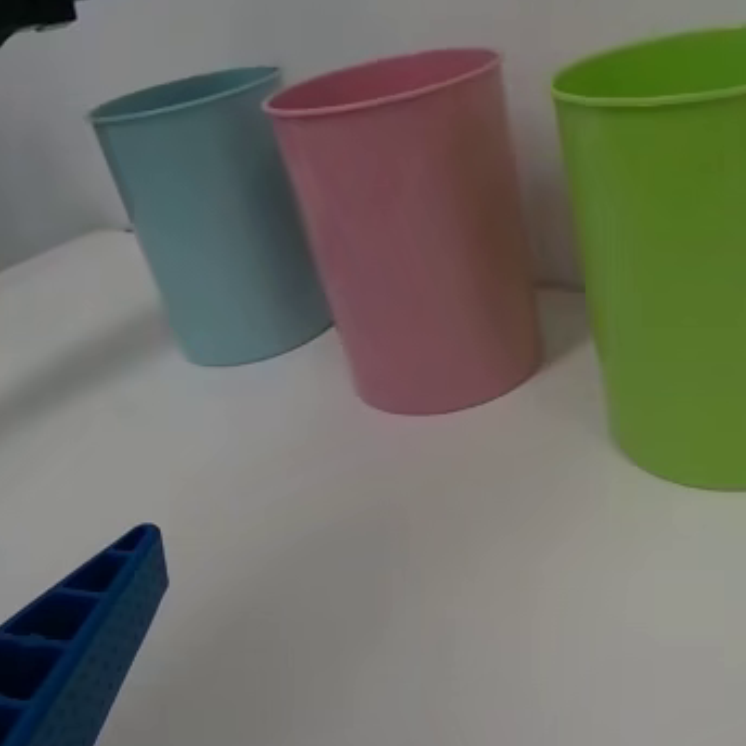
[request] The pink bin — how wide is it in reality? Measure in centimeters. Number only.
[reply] 13.6
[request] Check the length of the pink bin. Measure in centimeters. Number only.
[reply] 26.0
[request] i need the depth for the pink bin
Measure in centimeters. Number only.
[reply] 50.7
